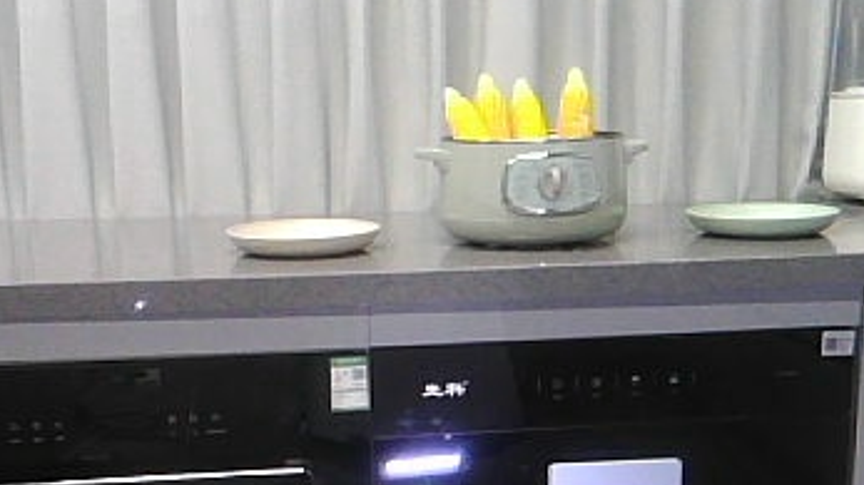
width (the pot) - 0.4 feet
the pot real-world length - 0.7 feet
